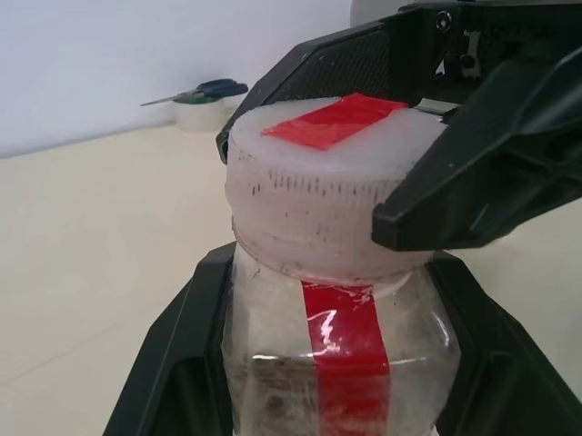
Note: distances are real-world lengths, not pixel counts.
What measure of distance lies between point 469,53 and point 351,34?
3.7 centimetres

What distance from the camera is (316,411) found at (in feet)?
0.197

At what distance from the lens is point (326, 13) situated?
724 millimetres

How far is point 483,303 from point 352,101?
0.155 feet

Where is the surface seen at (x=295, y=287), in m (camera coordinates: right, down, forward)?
(0.001, 0.012, 0.063)

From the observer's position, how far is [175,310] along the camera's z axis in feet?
0.225

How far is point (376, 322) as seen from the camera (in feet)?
0.198

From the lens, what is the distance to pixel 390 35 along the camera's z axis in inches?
3.77

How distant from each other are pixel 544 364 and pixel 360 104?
57 mm

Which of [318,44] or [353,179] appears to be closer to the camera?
[353,179]

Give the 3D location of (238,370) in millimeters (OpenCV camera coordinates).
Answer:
(-9, 25, 60)

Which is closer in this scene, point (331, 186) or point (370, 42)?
point (331, 186)

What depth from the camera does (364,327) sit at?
5.9 centimetres

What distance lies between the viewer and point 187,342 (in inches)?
2.37

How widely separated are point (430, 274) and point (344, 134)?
3.4 centimetres

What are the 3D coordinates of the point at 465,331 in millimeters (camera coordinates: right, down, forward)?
(30, 19, 61)

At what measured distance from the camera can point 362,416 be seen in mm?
60

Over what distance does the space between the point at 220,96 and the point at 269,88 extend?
53.5 centimetres

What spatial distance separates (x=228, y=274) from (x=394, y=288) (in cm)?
3.3

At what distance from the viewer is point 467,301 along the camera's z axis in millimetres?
66
